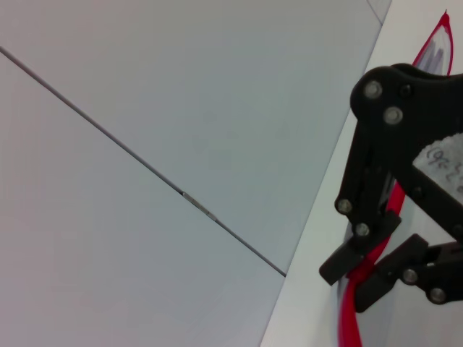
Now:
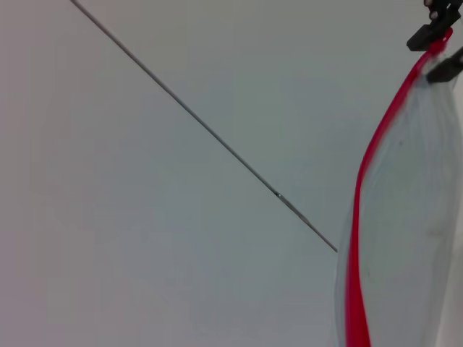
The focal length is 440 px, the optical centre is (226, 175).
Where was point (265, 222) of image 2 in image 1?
[168, 222]
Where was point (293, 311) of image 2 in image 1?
[202, 312]
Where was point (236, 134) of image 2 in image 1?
[131, 130]
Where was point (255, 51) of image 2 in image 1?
[148, 40]
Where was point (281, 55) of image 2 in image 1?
[179, 44]
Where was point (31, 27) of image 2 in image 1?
out of view
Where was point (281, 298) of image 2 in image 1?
[189, 300]
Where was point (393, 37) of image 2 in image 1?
[298, 25]
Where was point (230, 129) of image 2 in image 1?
[123, 124]
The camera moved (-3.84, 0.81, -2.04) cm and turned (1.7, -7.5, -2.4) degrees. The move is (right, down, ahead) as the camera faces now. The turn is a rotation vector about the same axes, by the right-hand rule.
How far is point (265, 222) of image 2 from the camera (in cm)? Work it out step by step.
Match in image 1: (168, 222)
Lens distortion: small
Without the rotation = (168, 222) rotated by (-1.7, 7.5, 2.4) degrees = (224, 234)
Disparity in x = 224 - 265 = -41 px
Pixels from centre = 224 - 226 = -2 px
Depth = (focal length · move right - pixels from centre · move ahead) / disparity = (440 · (-3.84) - (-2) · (-2.04)) / (-41) = (-1689.6 - 4.08) / (-41) = -1693.68 / (-41) = 41.3 cm
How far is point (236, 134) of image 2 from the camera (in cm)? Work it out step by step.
Match in image 1: (131, 130)
Lens distortion: small
Without the rotation = (131, 130) rotated by (-1.7, 7.5, 2.4) degrees = (192, 141)
Disparity in x = 192 - 236 = -44 px
Pixels from centre = 192 - 226 = -34 px
Depth = (focal length · move right - pixels from centre · move ahead) / disparity = (440 · (-3.84) - (-34) · (-2.04)) / (-44) = (-1689.6 - 69.36) / (-44) = -1758.96 / (-44) = 40.0 cm
